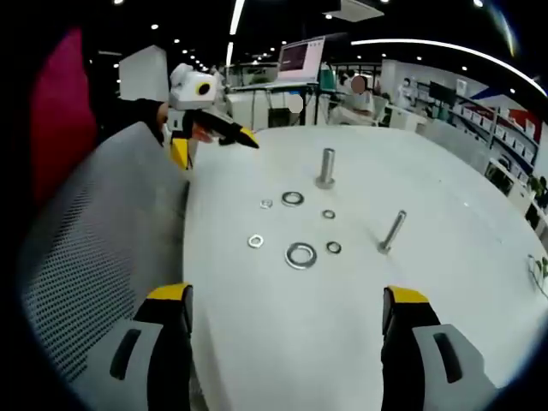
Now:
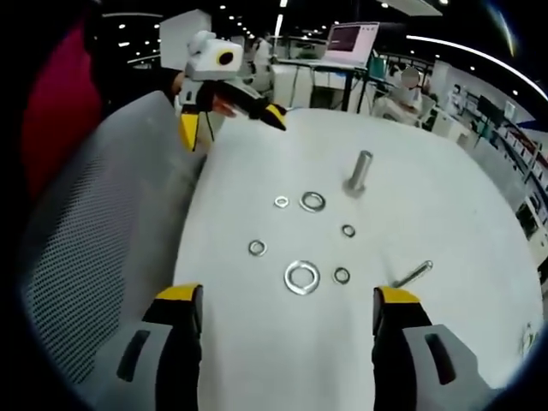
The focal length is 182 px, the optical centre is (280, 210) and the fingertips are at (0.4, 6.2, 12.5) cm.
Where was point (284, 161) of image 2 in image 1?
[261, 172]
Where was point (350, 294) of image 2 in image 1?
[344, 261]
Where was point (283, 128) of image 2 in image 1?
[256, 146]
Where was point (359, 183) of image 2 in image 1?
[328, 177]
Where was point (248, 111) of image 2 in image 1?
[225, 135]
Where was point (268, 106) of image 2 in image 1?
[241, 129]
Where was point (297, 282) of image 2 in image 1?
[297, 260]
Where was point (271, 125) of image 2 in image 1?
[246, 145]
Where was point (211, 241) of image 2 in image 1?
[213, 244]
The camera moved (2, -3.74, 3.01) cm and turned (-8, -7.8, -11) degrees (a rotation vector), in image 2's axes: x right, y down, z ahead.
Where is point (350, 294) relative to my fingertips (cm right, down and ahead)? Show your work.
Same point in image 1: (344, 261)
Lens distortion: too large to triangulate
Estimated depth: about 15.8 cm
Right of the camera: about 7.0 cm
Down from the camera: about 8.4 cm
From the fingertips = (right, down, depth) - fingertips = (7.0, 8.4, 15.8) - (0.4, 6.2, 12.5) = (6.6, 2.2, 3.3) cm
Between the fingers? no
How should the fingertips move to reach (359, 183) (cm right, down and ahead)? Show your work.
Same point in image 1: (328, 177)
Lens distortion: small
Without the rotation = (328, 177) rotated by (8, 7.8, 11) degrees = (366, 161)
Parallax in y = 161 - 183 = -22 px
Pixels from centre = 161 - 210 = -49 px
Depth = (focal length * move down - pixels from centre * move ahead) / parallax = (182 * (-3.74) - (-49) * 3.01) / (-22) = (-680.68 - (-147.49)) / (-22) = -533.19 / (-22) = 24.2 cm
Right of the camera: about 11.4 cm
Down from the camera: about -3.8 cm
From the fingertips = (right, down, depth) - fingertips = (11.4, -3.8, 24.2) - (0.4, 6.2, 12.5) = (11.0, -10.0, 11.7) cm
Between the fingers? no
